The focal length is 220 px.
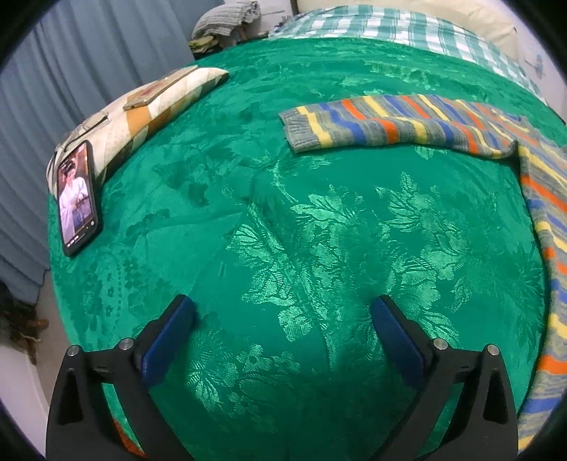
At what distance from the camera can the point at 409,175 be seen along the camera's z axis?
0.133m

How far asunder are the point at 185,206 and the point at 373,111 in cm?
18.9

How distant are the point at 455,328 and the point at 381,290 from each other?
0.050 metres

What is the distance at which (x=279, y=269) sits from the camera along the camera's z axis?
0.116 metres

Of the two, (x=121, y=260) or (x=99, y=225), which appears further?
(x=99, y=225)

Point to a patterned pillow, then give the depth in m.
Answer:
(148, 106), 0.252 m

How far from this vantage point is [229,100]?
10.61 inches

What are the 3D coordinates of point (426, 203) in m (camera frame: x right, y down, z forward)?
(0.097, -0.021, 0.119)

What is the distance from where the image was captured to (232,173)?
6.51 inches

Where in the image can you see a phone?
(76, 202)

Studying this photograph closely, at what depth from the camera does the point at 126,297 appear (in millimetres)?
120

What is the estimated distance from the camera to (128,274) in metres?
0.130

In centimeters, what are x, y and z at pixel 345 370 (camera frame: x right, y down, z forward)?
(3.0, 6.1, 8.2)

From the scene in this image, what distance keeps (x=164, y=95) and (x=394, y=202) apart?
36.0cm

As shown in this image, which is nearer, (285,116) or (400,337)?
(400,337)

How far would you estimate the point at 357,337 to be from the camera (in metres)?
0.090

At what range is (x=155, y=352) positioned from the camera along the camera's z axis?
0.064m

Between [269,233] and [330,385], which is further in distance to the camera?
[269,233]

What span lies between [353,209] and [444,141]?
12.0cm
